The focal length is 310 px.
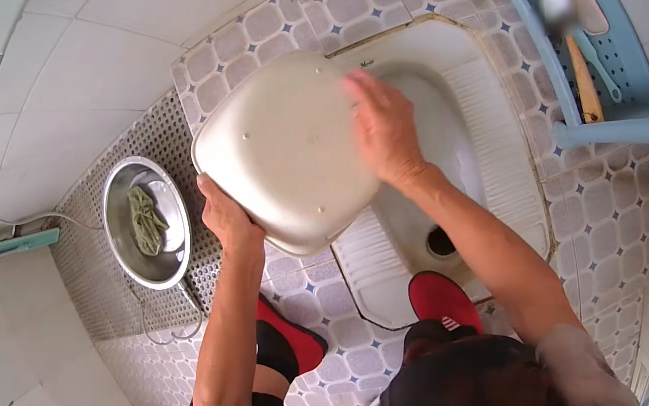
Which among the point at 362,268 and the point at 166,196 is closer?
the point at 362,268

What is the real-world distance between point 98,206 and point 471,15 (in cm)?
109.7

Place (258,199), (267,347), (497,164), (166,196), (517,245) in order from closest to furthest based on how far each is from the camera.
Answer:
(517,245)
(258,199)
(497,164)
(267,347)
(166,196)

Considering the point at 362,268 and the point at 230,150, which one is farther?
the point at 362,268

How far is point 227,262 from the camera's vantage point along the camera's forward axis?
1.193 ft

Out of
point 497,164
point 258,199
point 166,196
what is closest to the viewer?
point 258,199

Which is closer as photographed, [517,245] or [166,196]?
[517,245]

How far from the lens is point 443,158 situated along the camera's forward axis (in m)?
0.563

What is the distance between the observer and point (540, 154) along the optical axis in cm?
40.4

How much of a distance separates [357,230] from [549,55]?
0.425 metres

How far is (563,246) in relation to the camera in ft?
1.347

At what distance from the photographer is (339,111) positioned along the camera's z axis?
0.374 m

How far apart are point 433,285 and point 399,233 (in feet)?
0.407

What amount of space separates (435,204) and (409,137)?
9.0cm

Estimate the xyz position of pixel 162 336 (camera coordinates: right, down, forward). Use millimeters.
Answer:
(-532, 421, 825)

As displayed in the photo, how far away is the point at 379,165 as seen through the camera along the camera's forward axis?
36.8 centimetres

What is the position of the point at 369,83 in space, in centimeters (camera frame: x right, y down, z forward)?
(5.6, -15.3, 36.8)

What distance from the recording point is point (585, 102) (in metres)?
0.298

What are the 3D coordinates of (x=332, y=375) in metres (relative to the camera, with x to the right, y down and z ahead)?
(0.016, 0.359, 0.567)

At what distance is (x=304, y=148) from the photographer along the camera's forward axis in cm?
36.8

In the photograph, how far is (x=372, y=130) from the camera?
1.179ft

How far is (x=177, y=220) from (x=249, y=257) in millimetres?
437

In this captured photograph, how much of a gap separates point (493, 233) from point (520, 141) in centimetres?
20.9
